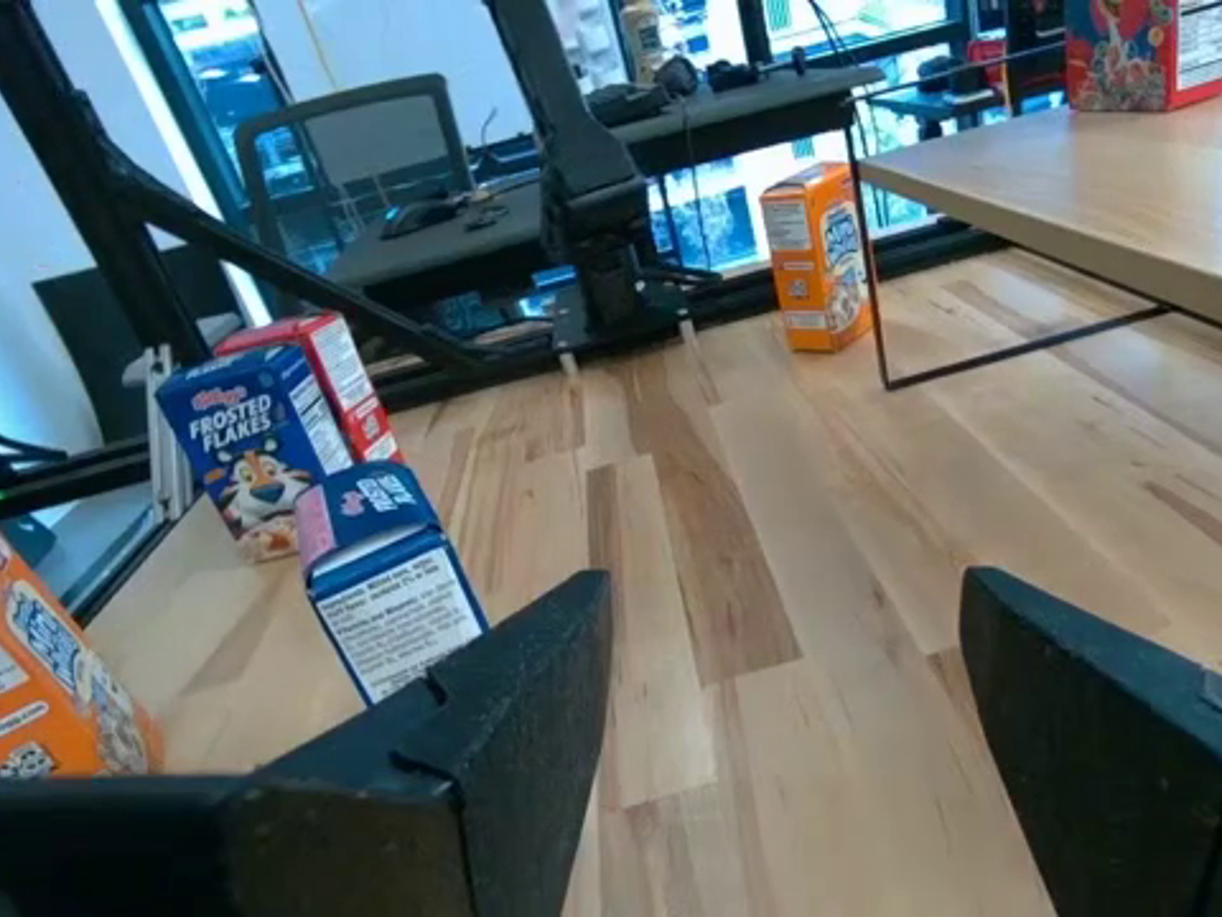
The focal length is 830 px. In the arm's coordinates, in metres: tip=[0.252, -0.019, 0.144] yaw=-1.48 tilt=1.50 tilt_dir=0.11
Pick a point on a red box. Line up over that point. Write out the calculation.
Red box: pixel (1151, 49)
Where the gripper would land: below the picture
Offset right in the picture ≈ 0.208 m
Offset up in the picture ≈ 0.353 m
Picture right, in the arm's axes = (cos(yaw), sin(yaw)) = (cos(-1.48), sin(-1.48)) = (0.091, -0.996)
Picture up, in the arm's axes = (-sin(yaw), cos(yaw)) = (0.996, 0.091)
Move = offset right * picture right + offset up * picture up = 0.208 * (0.091, -0.996) + 0.353 * (0.996, 0.091) = (0.371, -0.175) m
Target = tip + move = (0.252, -0.019) + (0.371, -0.175) = (0.623, -0.194) m
Length of the move = sqrt(0.371^2 + (-0.175)^2) = 0.410 m
Lined up already (within 0.02 m)? 0.410 >= 0.02, so no
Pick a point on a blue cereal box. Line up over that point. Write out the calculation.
Blue cereal box: pixel (388, 587)
Where the gripper would land: below the picture
Offset right in the picture ≈ -0.117 m
Offset up in the picture ≈ 0.105 m
Picture right, in the arm's axes = (cos(yaw), sin(yaw)) = (cos(-1.48), sin(-1.48)) = (0.091, -0.996)
Picture up, in the arm's axes = (-sin(yaw), cos(yaw)) = (0.996, 0.091)
Move = offset right * picture right + offset up * picture up = -0.117 * (0.091, -0.996) + 0.105 * (0.996, 0.091) = (0.094, 0.126) m
Target = tip + move = (0.252, -0.019) + (0.094, 0.126) = (0.346, 0.107) m
Length of the move = sqrt(0.094^2 + 0.126^2) = 0.157 m
Lined up already (within 0.02 m)? 0.157 >= 0.02, so no
